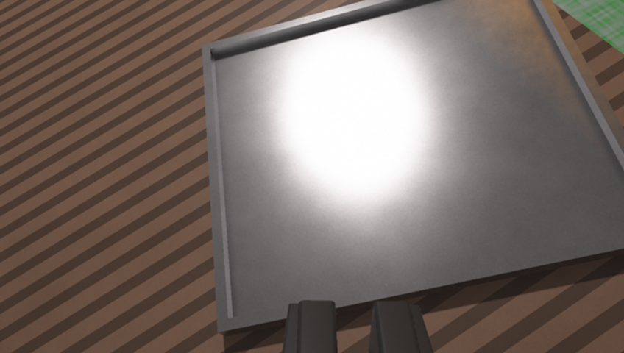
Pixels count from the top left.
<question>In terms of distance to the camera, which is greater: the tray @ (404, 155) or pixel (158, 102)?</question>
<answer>pixel (158, 102)</answer>
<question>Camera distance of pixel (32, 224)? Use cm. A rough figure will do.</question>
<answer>31 cm</answer>
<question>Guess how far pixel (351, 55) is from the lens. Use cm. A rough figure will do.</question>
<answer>32 cm</answer>
